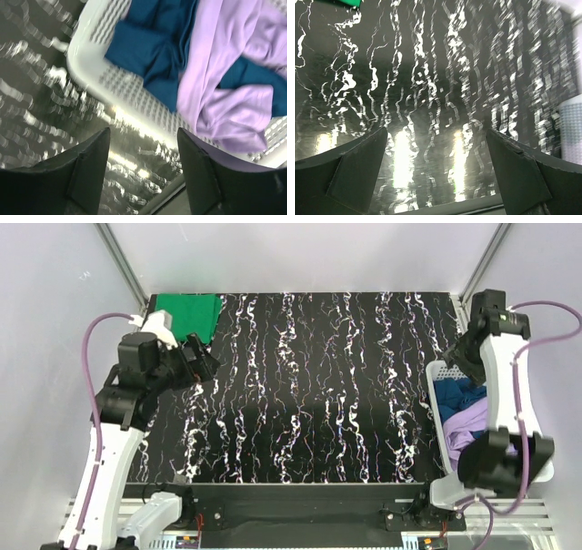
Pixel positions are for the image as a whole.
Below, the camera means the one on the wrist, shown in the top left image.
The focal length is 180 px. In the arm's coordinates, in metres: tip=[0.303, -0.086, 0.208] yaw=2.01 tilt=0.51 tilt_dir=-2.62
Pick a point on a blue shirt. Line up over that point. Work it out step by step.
Blue shirt: at (152, 49)
Going straight down, the gripper lands at: (148, 90)
Offset right in the image ≈ 0.007 m
Offset up in the image ≈ 0.061 m
Image right, in the arm's axes = (cos(yaw), sin(yaw)) = (cos(2.01), sin(2.01)) = (-0.425, 0.905)
Image up, in the arm's axes = (-sin(yaw), cos(yaw)) = (-0.905, -0.425)
Move = offset right × image right + offset up × image up = 0.007 × (-0.425, 0.905) + 0.061 × (-0.905, -0.425) = (-0.058, -0.020) m
New position = tip + move = (0.303, -0.086) + (-0.058, -0.020) = (0.245, -0.106) m
Distance to move = √((-0.058)² + (-0.020)²) = 0.061 m
Lined up to begin with (within 0.02 m)? 0.061 ≥ 0.02, so no
